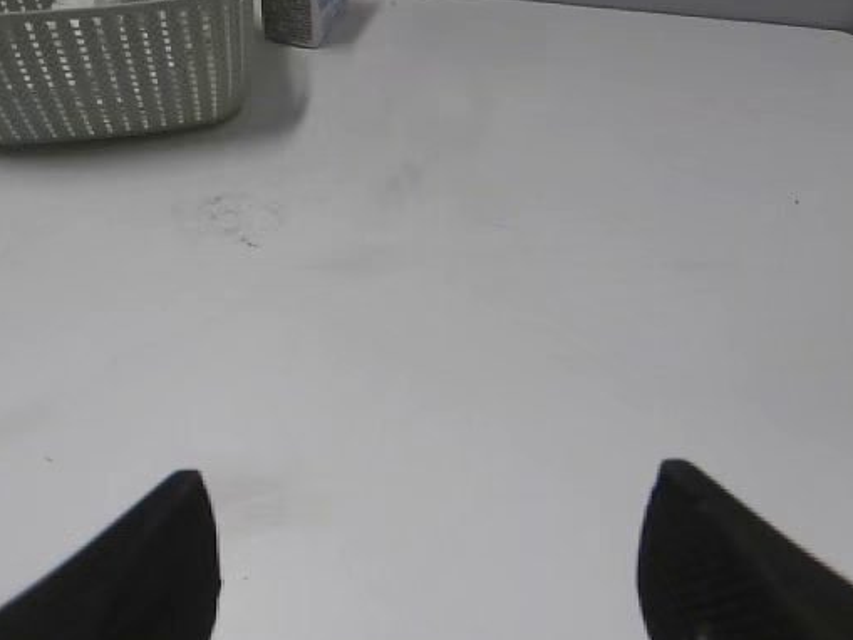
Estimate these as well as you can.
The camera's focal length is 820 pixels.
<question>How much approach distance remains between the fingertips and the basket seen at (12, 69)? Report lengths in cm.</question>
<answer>38.2 cm</answer>
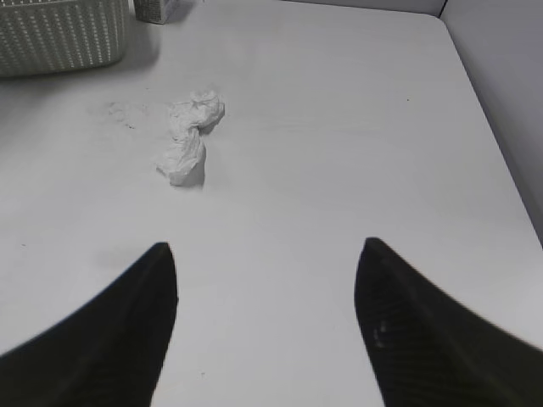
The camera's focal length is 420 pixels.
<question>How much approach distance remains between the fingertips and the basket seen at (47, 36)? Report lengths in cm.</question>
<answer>37.7 cm</answer>
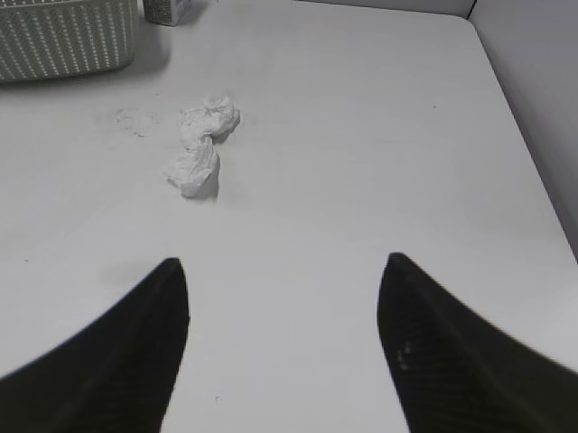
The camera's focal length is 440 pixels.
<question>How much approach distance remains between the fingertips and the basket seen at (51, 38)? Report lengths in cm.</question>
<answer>37.7 cm</answer>
